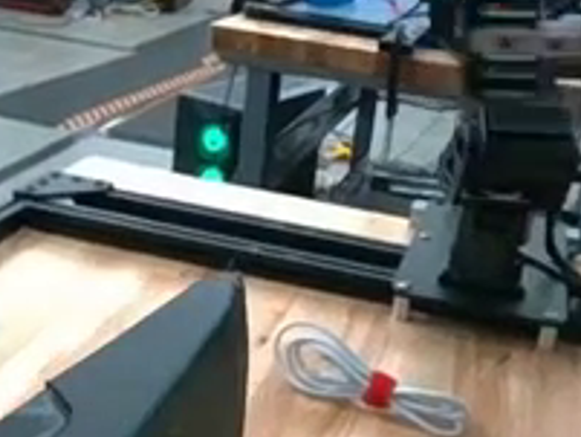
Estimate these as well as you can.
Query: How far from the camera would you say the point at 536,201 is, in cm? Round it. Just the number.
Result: 68
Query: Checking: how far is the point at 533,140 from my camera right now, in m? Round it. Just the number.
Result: 0.66
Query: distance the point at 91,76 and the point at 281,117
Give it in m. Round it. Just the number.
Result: 2.68
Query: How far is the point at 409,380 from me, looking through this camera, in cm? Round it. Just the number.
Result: 63
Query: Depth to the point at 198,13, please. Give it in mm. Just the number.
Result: 5693
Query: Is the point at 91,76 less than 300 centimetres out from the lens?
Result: nope
